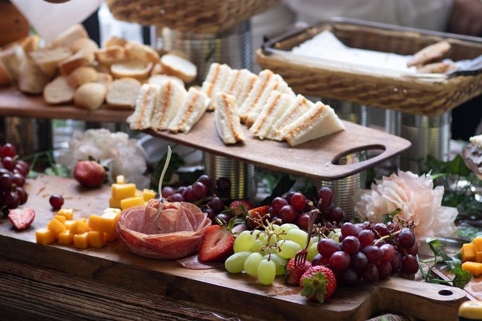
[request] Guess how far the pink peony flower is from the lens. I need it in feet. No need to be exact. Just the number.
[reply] 4
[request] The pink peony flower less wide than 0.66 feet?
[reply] Yep
